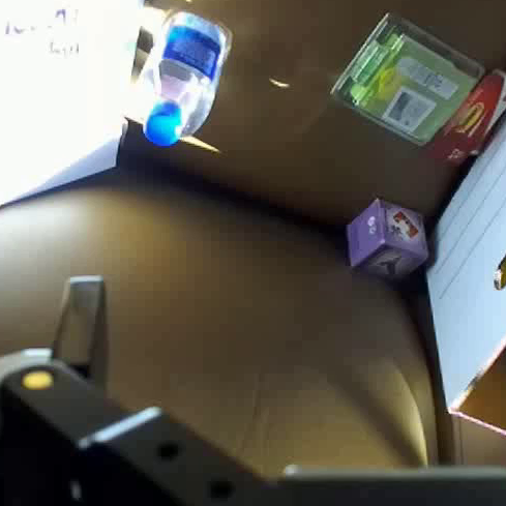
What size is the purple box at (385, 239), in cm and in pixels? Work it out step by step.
Actual size ≈ 9.3 cm
Endpoints: (347, 226), (428, 254)
Size in the image = √((428 - 347)² + (254 - 226)²) = 86 px
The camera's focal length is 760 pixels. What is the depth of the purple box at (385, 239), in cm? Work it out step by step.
Distance = focal length × actual size / size in the image = 760 × 9.3 / 86 = 82.2 cm
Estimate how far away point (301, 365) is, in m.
0.695
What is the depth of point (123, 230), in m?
0.746
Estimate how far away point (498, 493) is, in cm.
9.5
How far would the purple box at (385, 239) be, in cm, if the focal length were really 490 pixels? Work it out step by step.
Distance = focal length × actual size / size in the image = 490 × 9.3 / 86 = 53.0 cm
